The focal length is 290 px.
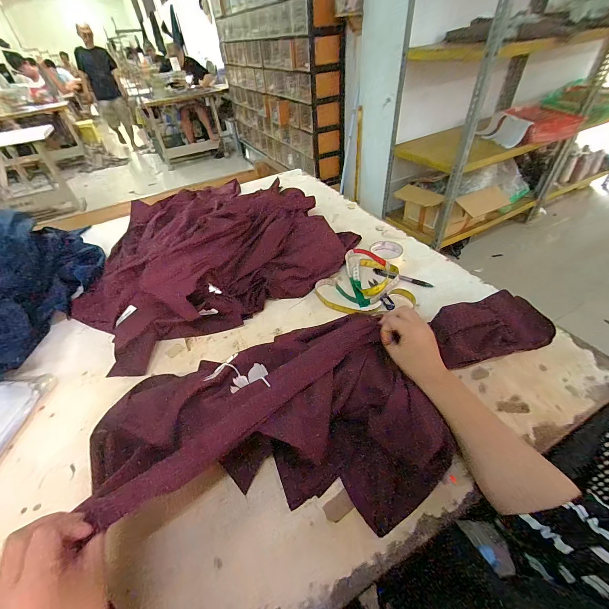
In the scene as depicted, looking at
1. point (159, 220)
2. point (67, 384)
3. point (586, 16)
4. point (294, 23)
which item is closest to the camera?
point (67, 384)

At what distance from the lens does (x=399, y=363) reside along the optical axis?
418 millimetres

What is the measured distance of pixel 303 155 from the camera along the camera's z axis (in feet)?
7.48

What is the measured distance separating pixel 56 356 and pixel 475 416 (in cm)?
74.9

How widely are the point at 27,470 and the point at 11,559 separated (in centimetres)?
29.0

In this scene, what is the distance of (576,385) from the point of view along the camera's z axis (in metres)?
0.45

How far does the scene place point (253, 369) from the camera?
1.501 feet

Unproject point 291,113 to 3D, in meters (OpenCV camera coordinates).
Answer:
(-0.099, -1.433, 2.173)

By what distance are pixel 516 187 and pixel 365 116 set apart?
40.80 inches

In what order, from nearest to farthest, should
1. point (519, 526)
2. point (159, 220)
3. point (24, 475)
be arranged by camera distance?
point (519, 526), point (24, 475), point (159, 220)

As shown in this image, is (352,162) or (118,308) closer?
(118,308)

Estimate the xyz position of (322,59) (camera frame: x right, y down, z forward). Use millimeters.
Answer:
(108, -1487, 1757)

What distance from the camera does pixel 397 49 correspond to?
4.839ft

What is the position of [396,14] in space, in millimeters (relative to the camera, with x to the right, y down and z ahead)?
(448, -1410, 1411)

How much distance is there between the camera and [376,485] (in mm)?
369

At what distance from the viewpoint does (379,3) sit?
148.6 centimetres

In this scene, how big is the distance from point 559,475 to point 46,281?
100.5 cm

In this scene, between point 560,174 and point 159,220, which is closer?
point 159,220

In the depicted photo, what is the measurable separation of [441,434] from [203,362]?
1.267 feet

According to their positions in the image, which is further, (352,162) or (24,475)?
(352,162)

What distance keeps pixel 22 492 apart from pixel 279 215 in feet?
2.23

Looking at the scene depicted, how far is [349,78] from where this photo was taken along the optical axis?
1.83 meters

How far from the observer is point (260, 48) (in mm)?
2220
